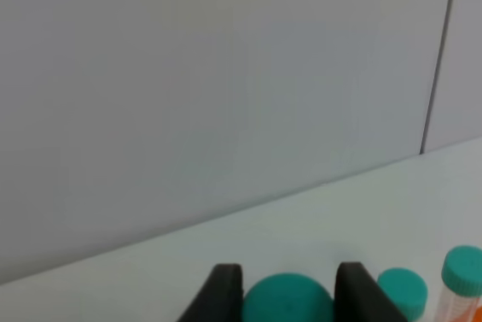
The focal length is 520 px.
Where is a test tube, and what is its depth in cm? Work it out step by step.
Location: (403, 284)
Edge pixels: (389, 269), (424, 310)
Apparent span = sqrt((424 - 389)**2 + (310 - 269)**2) = 54 px
Physical span ~ 2.1 cm
Distance from the camera = focal length * physical span / apparent span = 520 * 2.1 / 54 = 20.2 cm
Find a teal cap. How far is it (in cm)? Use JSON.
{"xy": [287, 308], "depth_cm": 10.8}
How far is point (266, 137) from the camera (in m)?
0.414
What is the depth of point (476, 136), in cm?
53.5
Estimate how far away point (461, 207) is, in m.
0.445
